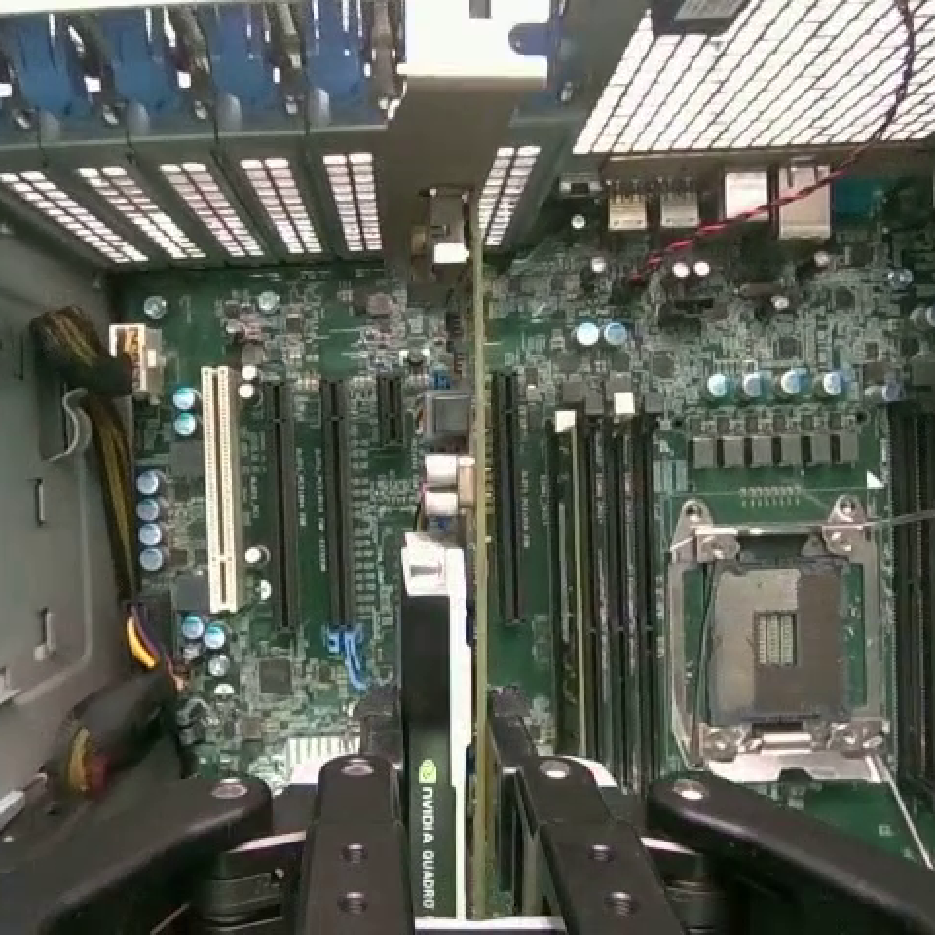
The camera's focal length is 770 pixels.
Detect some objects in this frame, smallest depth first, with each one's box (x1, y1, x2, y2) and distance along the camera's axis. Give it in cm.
1. blue plastic clip: [95, 10, 181, 115], 16.1 cm
2. blue capacitor: [738, 372, 766, 401], 27.2 cm
3. blue capacitor: [602, 321, 629, 347], 27.2 cm
4. blue capacitor: [705, 372, 732, 403], 27.2 cm
5. white expansion slot: [201, 366, 243, 614], 27.4 cm
6. black expansion slot: [319, 380, 355, 625], 27.5 cm
7. black expansion slot: [376, 374, 405, 448], 27.6 cm
8. black memory slot: [888, 407, 927, 783], 27.6 cm
9. black expansion slot: [263, 382, 300, 633], 27.7 cm
10. blue capacitor: [179, 614, 206, 641], 27.8 cm
11. black memory slot: [629, 419, 664, 789], 27.9 cm
12. black expansion slot: [491, 372, 524, 625], 27.9 cm
13. black memory slot: [602, 427, 635, 785], 28.0 cm

